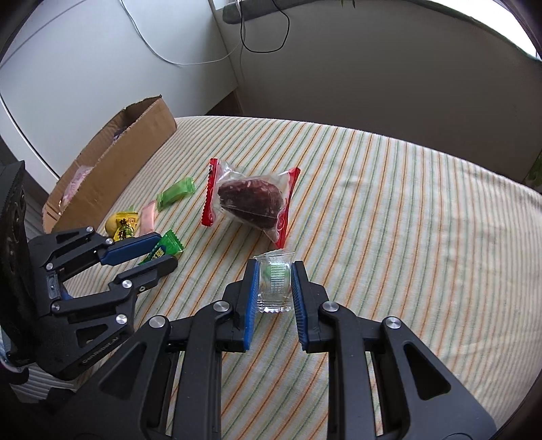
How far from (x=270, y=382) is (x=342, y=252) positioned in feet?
0.32

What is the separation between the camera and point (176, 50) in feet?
1.26

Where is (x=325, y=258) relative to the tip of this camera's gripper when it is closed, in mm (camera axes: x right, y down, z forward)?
(34, -8, 5)

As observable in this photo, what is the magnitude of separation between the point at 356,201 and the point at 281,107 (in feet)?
1.98

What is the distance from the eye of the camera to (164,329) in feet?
0.20

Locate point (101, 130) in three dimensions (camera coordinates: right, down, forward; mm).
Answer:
(-332, -165, 280)

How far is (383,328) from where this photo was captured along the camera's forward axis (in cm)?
6.2

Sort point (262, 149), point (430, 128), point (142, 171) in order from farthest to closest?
point (430, 128), point (142, 171), point (262, 149)

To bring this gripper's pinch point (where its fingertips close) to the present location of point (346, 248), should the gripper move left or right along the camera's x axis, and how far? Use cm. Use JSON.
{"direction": "right", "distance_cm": 4.8}

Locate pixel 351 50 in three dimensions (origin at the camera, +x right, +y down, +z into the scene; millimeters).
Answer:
(198, -414, 374)

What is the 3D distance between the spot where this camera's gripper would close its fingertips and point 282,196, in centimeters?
5.0

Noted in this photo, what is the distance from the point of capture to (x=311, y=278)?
0.13m

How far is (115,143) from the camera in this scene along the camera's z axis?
19.4cm

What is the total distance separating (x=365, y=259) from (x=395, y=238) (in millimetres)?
28

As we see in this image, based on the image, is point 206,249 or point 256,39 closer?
point 206,249

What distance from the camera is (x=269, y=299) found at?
4.42 inches

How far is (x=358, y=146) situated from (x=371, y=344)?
174mm

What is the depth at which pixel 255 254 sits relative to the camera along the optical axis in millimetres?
147

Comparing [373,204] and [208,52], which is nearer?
[373,204]

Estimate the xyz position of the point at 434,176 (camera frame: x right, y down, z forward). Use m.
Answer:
(0.147, -0.035, 0.146)

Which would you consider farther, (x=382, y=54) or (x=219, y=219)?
(x=382, y=54)

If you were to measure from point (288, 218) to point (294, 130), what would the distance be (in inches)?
4.38

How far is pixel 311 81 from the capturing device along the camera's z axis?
0.51 m

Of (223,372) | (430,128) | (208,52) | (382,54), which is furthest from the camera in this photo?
(208,52)

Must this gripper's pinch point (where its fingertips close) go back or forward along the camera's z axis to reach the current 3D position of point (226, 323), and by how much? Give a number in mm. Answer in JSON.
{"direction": "back", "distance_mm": 59}

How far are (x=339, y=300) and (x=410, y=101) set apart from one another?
22.03 inches

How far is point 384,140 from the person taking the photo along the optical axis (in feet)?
0.59
